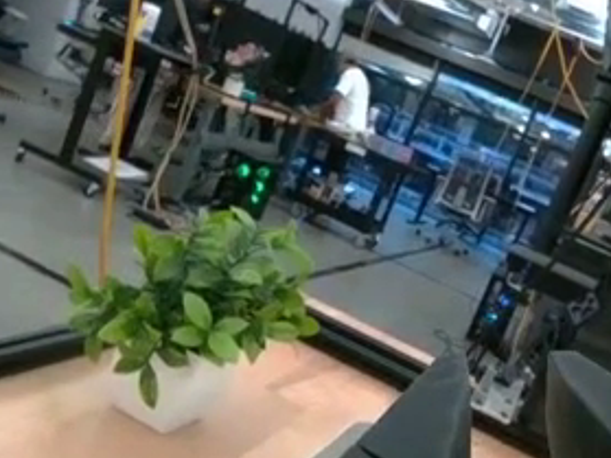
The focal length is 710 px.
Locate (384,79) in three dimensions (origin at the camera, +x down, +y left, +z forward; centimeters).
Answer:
(-102.4, -55.5, 489.7)

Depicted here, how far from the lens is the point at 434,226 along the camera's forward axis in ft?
15.90

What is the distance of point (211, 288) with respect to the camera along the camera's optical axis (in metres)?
0.48

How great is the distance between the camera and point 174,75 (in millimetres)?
4255

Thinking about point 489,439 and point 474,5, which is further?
point 474,5

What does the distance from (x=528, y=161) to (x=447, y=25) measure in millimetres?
1089

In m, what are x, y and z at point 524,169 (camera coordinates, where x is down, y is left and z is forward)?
(-0.404, -1.483, 4.648)

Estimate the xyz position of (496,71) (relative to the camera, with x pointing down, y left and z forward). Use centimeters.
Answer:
(-107.0, -129.0, 468.3)

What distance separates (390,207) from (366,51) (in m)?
1.08

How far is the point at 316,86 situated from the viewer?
4864 millimetres

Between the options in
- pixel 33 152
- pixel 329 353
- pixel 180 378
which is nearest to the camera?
pixel 180 378

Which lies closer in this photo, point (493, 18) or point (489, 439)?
point (489, 439)

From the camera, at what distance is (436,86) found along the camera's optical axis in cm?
479.3

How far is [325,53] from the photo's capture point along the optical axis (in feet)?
15.83

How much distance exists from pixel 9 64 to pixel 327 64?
1992mm

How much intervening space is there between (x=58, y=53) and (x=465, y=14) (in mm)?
2695

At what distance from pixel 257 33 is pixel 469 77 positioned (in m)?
1.42

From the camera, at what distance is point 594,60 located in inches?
176.20

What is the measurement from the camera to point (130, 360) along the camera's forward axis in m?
0.47

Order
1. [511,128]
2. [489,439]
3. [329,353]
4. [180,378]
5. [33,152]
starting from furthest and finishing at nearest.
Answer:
[511,128] > [33,152] > [329,353] > [489,439] > [180,378]

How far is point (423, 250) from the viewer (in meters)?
4.85

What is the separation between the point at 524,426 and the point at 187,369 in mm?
412
